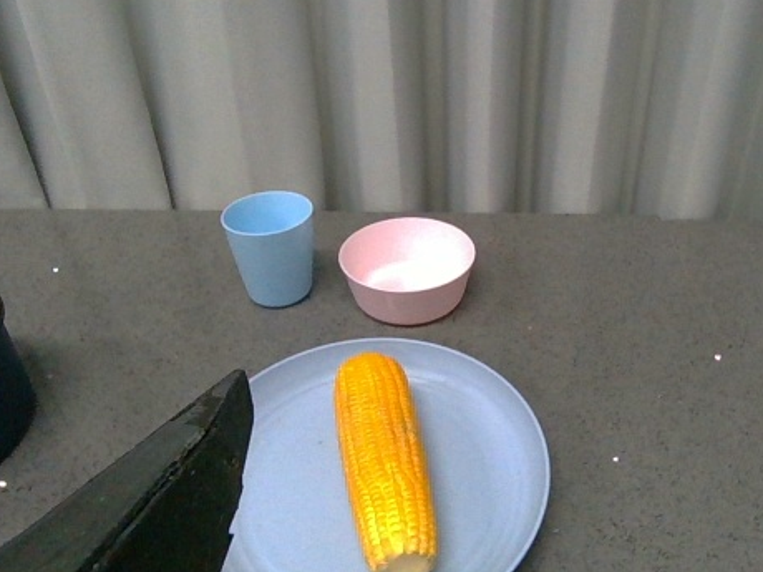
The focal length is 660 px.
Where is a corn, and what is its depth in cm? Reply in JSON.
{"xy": [385, 463], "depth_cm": 37.7}
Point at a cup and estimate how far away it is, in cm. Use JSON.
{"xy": [269, 249], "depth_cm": 54.2}
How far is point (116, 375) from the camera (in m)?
0.511
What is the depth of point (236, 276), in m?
0.631
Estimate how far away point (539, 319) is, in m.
0.568
